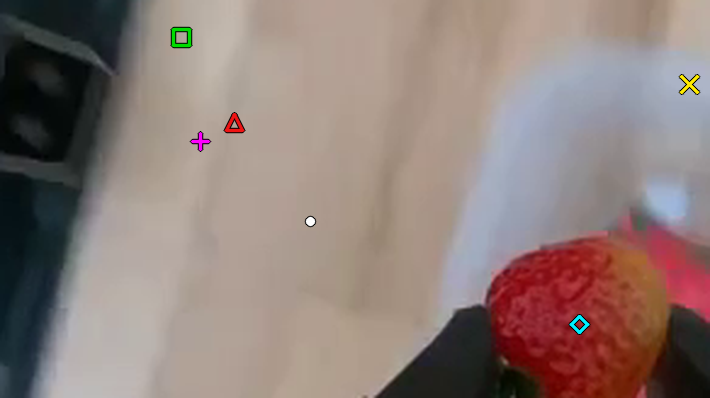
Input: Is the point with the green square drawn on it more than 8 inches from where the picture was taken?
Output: Yes.
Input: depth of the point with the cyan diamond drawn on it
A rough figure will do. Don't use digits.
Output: Three inches.
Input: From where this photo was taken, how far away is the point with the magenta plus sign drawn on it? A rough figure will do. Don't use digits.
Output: Eleven inches.
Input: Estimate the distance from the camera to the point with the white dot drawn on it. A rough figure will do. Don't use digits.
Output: Ten inches.
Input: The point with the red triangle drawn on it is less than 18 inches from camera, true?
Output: Yes.
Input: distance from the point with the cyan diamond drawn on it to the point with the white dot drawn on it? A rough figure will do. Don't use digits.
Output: Seven inches.
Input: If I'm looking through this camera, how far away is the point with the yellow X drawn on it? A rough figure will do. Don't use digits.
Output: Six inches.
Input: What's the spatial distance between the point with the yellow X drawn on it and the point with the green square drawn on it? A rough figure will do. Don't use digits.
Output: Seven inches.
